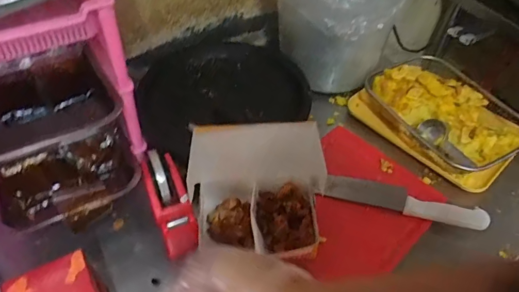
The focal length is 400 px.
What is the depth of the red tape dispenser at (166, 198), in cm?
61.6
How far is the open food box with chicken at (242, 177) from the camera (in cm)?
58.2
